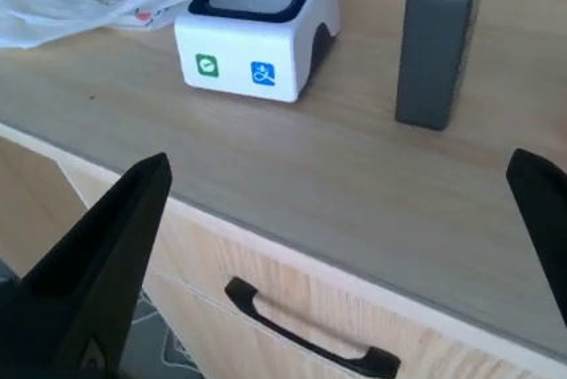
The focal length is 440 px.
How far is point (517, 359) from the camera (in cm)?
21.6
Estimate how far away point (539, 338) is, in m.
0.219
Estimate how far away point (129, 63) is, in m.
0.411
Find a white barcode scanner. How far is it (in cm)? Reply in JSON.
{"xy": [256, 28], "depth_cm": 30.6}
